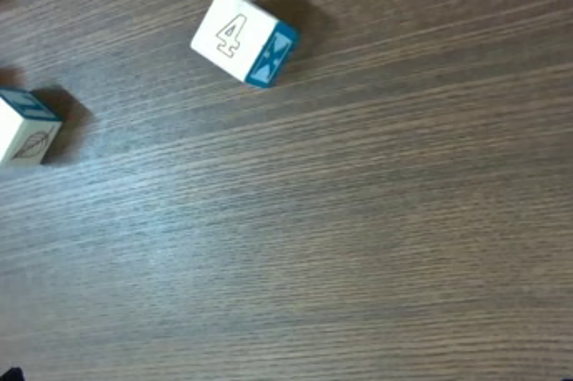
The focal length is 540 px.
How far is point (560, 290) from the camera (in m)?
0.228
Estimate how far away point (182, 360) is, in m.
0.285
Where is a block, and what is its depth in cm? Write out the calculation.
Position in the image: (244, 40)
Edge pixels: (205, 17), (283, 64)
Apparent span = √((283 − 205)² + (64 − 17)²) = 91 px
Actual span ≈ 4.0 cm
Distance = focal length × actual span / apparent span = 540 × 4.0 / 91 = 23.7 cm
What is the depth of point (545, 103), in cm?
22.3
